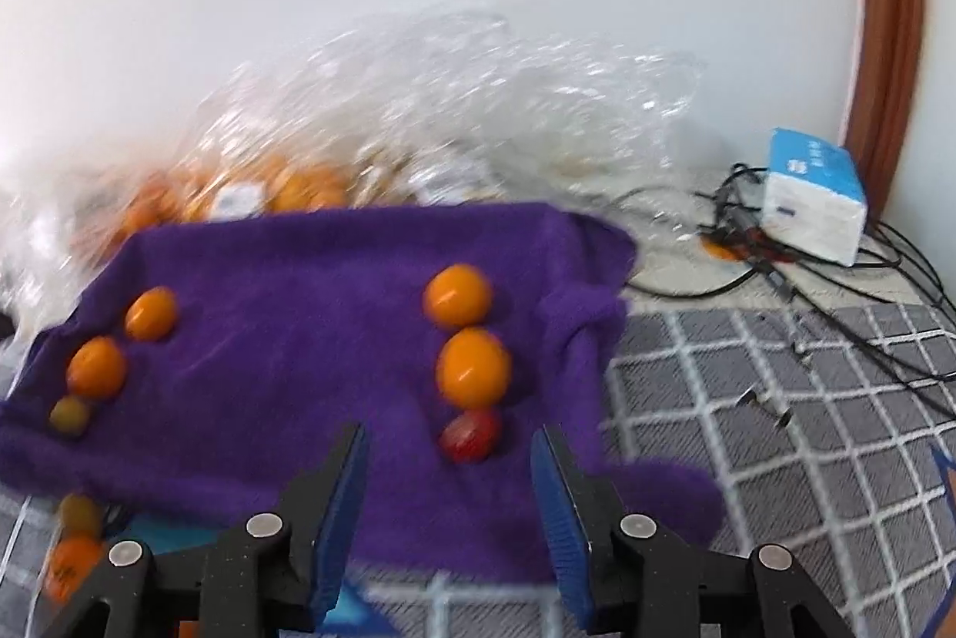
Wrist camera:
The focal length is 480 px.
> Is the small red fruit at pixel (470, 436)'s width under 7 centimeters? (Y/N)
Y
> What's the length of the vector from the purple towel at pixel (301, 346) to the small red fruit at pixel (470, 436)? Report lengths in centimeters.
12.0
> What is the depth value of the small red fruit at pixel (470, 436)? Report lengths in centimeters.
18.9
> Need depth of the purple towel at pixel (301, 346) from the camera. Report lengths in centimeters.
25.9
